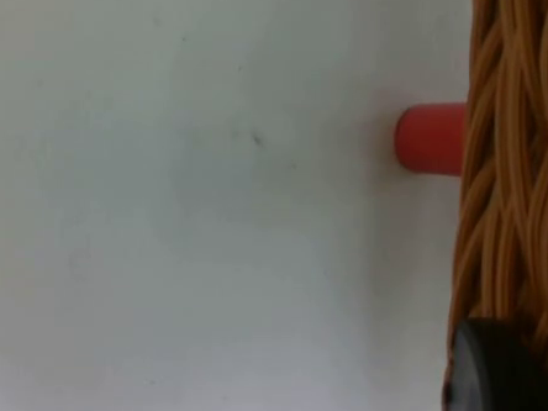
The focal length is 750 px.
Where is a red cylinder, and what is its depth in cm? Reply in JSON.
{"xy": [431, 130], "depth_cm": 29.1}
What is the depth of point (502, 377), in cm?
11.5
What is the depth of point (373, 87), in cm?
30.3
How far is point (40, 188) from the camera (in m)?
0.247
